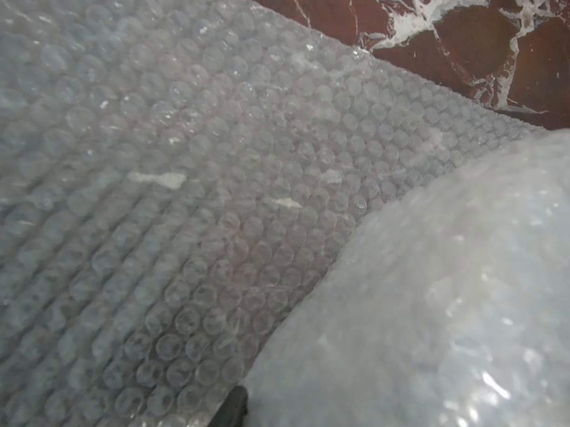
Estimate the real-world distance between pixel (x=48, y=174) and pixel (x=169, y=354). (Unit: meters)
0.075m

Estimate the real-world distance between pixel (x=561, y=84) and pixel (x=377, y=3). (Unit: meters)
0.169m

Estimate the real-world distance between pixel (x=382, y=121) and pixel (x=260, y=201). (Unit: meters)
0.080m

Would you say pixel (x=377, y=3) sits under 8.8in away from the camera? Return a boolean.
true

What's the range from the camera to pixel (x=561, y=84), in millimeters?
220mm

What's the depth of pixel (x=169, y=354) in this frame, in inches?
4.9in

